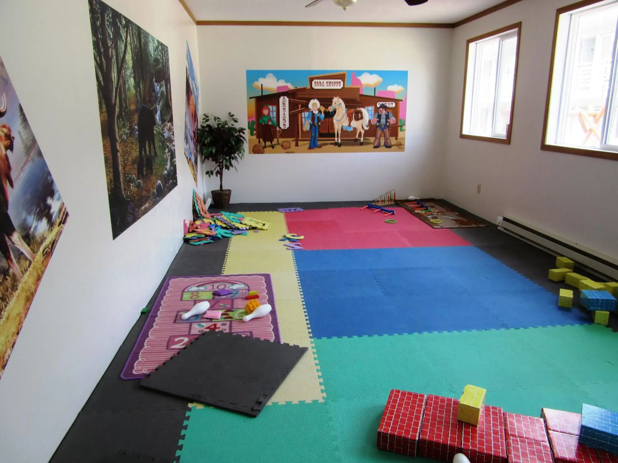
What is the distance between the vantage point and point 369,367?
2.73 meters

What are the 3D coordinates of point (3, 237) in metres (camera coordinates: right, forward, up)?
(-1.10, 1.66, -0.02)

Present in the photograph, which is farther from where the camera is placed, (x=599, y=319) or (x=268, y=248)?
(x=268, y=248)

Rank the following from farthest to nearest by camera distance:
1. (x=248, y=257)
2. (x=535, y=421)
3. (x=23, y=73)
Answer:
(x=248, y=257), (x=535, y=421), (x=23, y=73)

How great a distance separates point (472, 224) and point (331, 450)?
440cm

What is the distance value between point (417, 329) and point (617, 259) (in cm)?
204

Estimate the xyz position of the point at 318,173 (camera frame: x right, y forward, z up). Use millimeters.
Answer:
(150, 7191, 900)

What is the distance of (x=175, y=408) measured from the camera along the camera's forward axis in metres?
2.35

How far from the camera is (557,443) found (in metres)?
2.01

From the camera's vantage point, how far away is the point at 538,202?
4965mm

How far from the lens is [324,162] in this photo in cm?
715

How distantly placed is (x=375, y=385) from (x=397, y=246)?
102 inches

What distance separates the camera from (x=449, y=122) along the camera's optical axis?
7176 millimetres

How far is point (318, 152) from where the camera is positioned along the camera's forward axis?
7.11 metres

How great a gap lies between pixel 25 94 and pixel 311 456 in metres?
1.94

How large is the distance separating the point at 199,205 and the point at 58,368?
4.00m

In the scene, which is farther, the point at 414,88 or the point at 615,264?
the point at 414,88

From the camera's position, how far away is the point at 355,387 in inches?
99.7

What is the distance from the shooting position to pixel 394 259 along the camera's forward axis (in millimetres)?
4594

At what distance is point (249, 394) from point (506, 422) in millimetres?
1270

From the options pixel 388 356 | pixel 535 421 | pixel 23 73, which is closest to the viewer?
pixel 23 73

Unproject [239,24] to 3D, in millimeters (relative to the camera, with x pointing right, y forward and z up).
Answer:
(-994, 6555, 2953)

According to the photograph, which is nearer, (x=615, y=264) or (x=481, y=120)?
(x=615, y=264)
